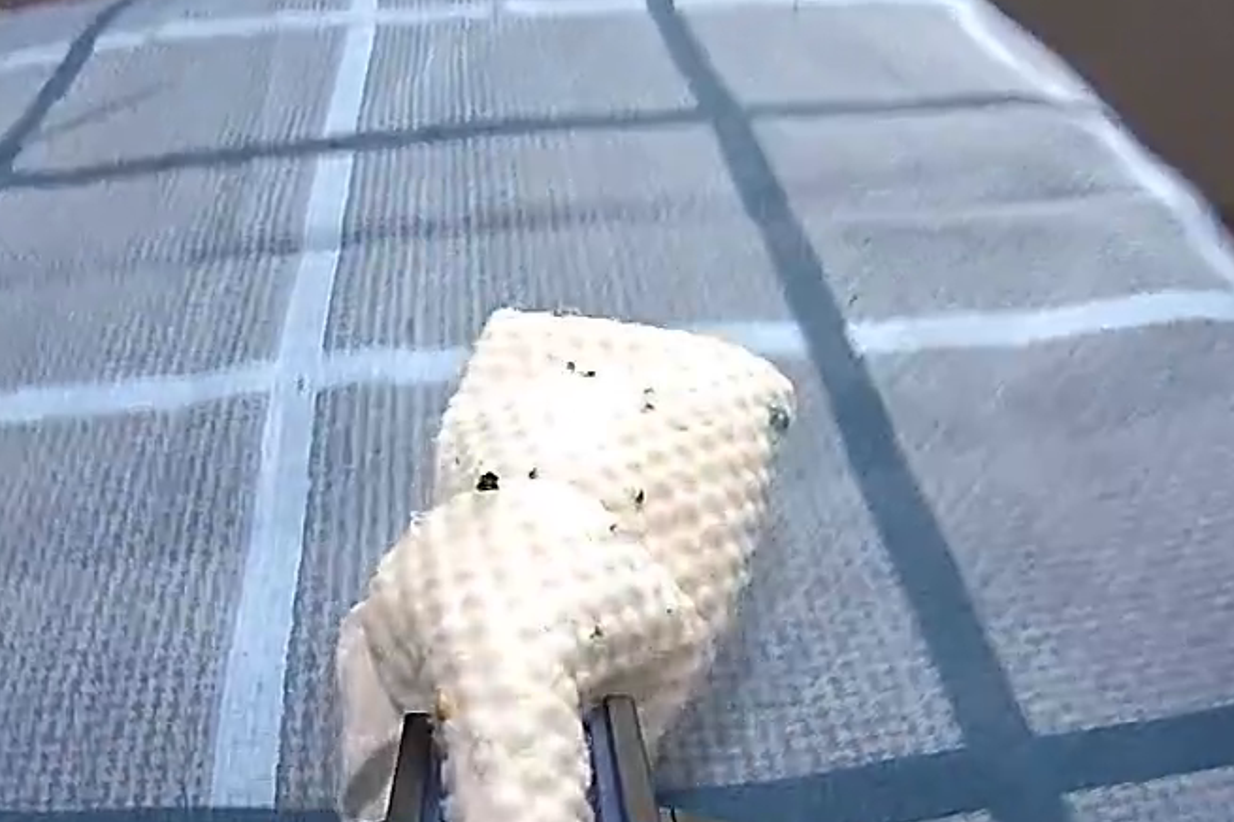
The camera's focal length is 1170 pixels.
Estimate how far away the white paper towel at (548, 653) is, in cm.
13.3
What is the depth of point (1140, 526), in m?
0.174
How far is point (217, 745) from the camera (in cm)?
15.9
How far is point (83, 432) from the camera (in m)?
0.219
